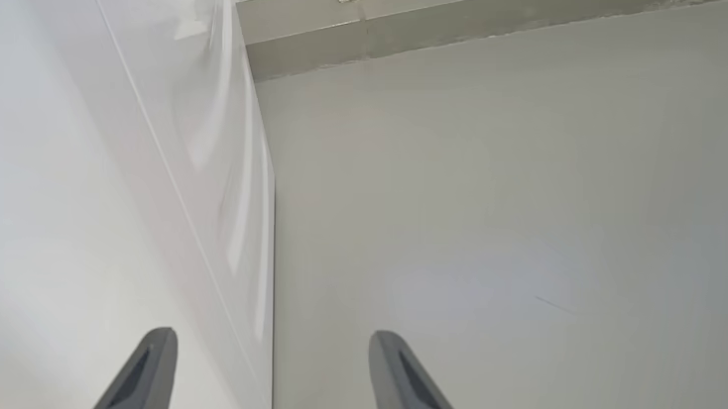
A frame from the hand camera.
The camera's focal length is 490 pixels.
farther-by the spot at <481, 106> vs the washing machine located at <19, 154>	52.0 centimeters
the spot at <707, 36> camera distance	73.0 centimeters
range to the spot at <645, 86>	66.4 centimeters
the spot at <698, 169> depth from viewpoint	55.1 centimeters
